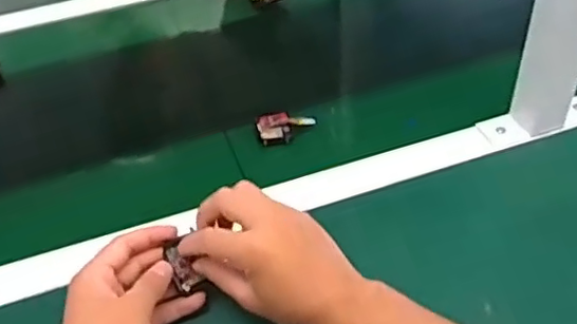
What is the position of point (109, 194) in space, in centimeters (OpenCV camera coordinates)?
(-23.4, 4.2, 85.3)

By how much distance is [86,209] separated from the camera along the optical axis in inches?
32.91

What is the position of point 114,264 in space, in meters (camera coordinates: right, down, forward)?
(-0.129, 0.075, 0.488)

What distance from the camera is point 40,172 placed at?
0.828 m

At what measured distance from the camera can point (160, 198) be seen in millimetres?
870

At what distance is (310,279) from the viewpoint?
18.27 inches

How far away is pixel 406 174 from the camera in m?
0.696

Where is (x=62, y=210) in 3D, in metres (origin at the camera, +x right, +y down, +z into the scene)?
(-0.285, 0.060, 0.826)

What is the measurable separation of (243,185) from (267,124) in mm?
189

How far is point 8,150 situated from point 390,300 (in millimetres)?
539

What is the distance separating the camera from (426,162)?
687 millimetres

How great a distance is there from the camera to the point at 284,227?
1.569 ft

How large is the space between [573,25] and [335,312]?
1.106 ft

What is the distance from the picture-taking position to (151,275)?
1.637 feet

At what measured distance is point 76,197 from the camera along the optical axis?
33.00 inches
